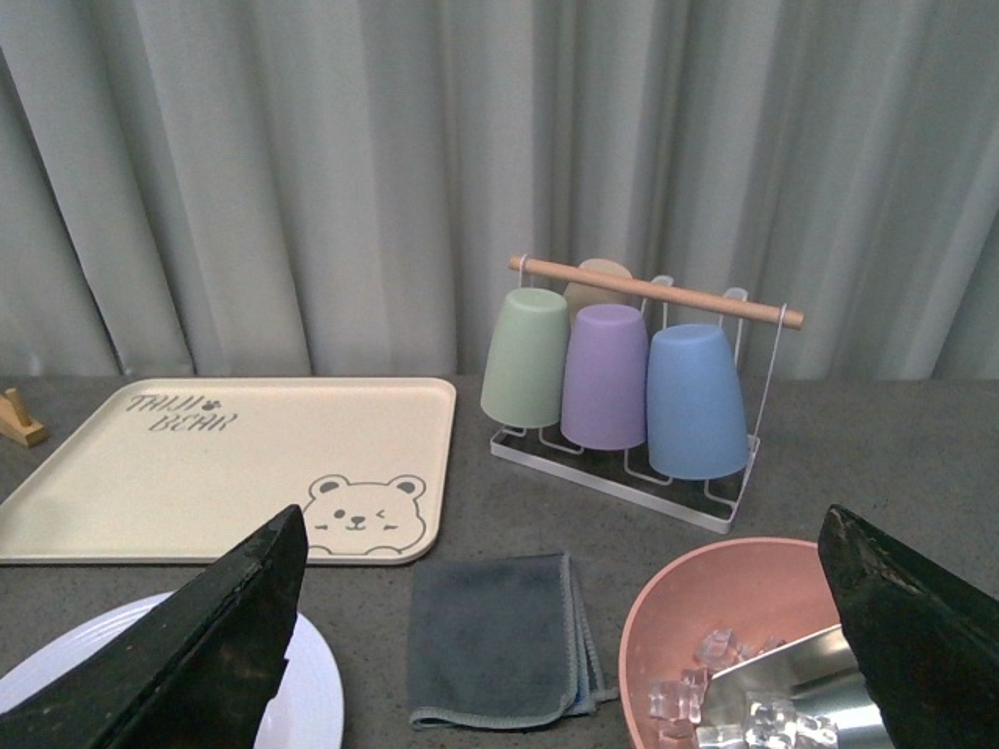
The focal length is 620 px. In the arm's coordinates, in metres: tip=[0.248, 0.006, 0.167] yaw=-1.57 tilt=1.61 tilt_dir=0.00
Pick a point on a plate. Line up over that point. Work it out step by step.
Plate: at (303, 718)
Where the gripper would land: below the image
Offset right in the image ≈ -0.130 m
Offset up in the image ≈ 0.147 m
Image right, in the arm's axes = (cos(yaw), sin(yaw)) = (cos(-1.57), sin(-1.57)) = (0.001, -1.000)
Image up, in the arm's axes = (-sin(yaw), cos(yaw)) = (1.000, 0.001)
Move = offset right × image right + offset up × image up = -0.130 × (0.001, -1.000) + 0.147 × (1.000, 0.001) = (0.147, 0.130) m
New position = tip + move = (0.248, 0.006) + (0.147, 0.130) = (0.395, 0.136) m
Length of the move = √(0.147² + 0.130²) = 0.196 m
Lined up to begin with (within 0.02 m)? 0.196 ≥ 0.02, so no
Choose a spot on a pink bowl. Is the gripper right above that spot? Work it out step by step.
Pink bowl: at (760, 589)
Where the gripper would land: below the image
Offset right in the image ≈ 0.145 m
Offset up in the image ≈ 0.199 m
Image right, in the arm's axes = (cos(yaw), sin(yaw)) = (cos(-1.57), sin(-1.57)) = (0.001, -1.000)
Image up, in the arm's axes = (-sin(yaw), cos(yaw)) = (1.000, 0.001)
Move = offset right × image right + offset up × image up = 0.145 × (0.001, -1.000) + 0.199 × (1.000, 0.001) = (0.199, -0.145) m
New position = tip + move = (0.248, 0.006) + (0.199, -0.145) = (0.447, -0.139) m
Length of the move = √(0.199² + (-0.145)²) = 0.246 m
Lined up (within 0.02 m)? 0.246 ≥ 0.02, so no
